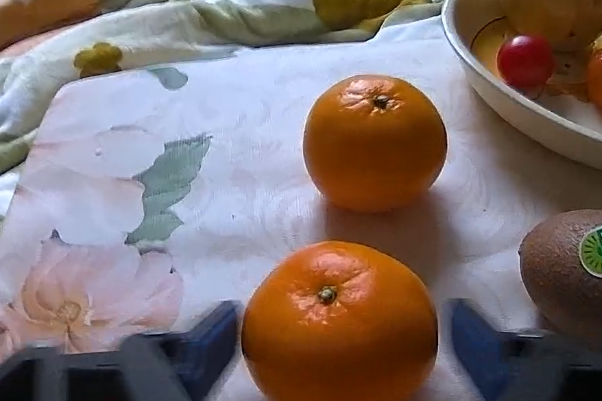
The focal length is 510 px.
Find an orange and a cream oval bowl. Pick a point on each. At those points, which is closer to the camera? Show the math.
Orange: at (338, 330), depth ≈ 12.4 cm
Cream oval bowl: at (472, 5), depth ≈ 29.6 cm
Depths: 12.4 < 29.6
Answer: orange
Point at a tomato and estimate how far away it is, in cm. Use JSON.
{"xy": [524, 57], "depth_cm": 25.0}
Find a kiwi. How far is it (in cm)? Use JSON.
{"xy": [601, 274], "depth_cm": 14.7}
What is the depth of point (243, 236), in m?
0.20
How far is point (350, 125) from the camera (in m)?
0.19
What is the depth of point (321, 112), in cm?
19.4
